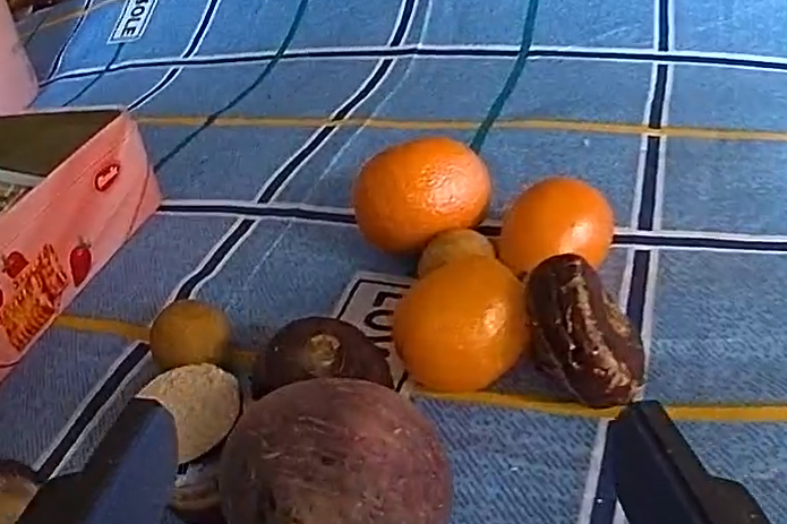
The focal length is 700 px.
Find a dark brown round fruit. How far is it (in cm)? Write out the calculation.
Pixel: (315, 345)
Opposite edges: (259, 359), (380, 349)
Size in the image = √((380 − 259)² + (359 − 349)²) = 121 px
True size ≈ 3.3 cm
Depth = focal length × true size / size in the image = 700 × 3.3 / 121 = 19.1 cm
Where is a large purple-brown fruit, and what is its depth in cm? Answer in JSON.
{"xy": [334, 479], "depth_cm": 12.5}
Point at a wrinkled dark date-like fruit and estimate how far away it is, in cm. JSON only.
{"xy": [586, 341], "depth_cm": 16.4}
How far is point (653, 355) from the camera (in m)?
0.19
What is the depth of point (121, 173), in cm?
28.6
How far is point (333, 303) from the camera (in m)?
0.23
